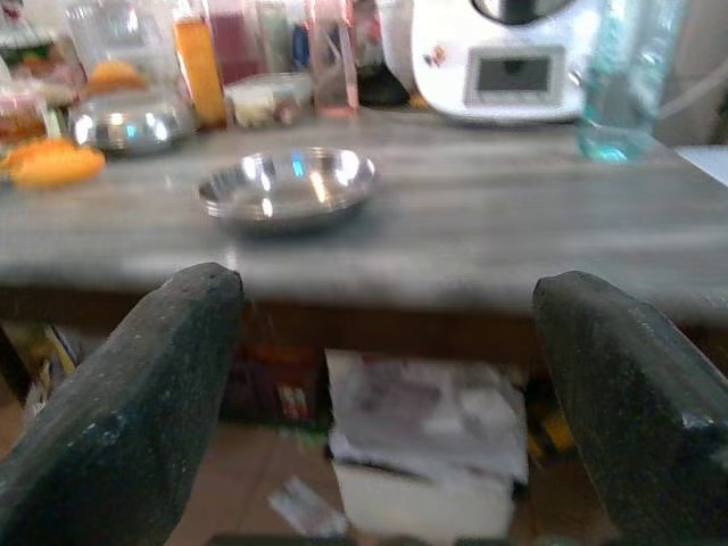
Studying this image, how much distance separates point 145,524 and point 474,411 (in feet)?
2.552

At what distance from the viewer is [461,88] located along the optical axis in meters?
0.618

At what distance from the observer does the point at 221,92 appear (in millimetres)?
702

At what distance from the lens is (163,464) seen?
6.4 cm

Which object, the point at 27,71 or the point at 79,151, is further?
the point at 27,71

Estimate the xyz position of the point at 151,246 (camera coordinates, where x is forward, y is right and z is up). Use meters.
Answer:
(0.352, -0.162, 0.015)

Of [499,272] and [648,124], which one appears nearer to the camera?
[499,272]

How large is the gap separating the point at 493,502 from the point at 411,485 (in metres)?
0.132

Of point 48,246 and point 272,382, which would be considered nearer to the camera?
point 48,246

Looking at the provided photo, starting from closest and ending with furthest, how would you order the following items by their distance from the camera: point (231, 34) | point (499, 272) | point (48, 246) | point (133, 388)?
point (133, 388)
point (499, 272)
point (48, 246)
point (231, 34)

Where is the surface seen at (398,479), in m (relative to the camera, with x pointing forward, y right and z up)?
(0.753, 0.058, -0.350)

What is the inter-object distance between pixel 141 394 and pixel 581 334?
0.071m

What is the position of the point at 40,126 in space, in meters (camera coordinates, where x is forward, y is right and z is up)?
(0.614, -0.431, 0.186)

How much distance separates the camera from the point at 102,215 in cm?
41.4

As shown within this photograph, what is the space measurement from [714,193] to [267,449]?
3.231ft

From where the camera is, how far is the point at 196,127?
656 mm

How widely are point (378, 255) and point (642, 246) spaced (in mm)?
177

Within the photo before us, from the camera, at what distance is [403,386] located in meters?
0.844

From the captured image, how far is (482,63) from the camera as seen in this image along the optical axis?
0.617 metres

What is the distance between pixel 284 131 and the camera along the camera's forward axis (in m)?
0.678

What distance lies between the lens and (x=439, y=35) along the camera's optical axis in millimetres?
643

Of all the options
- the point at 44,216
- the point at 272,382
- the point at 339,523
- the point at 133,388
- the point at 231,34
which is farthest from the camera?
the point at 272,382

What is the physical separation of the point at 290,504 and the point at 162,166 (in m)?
0.731
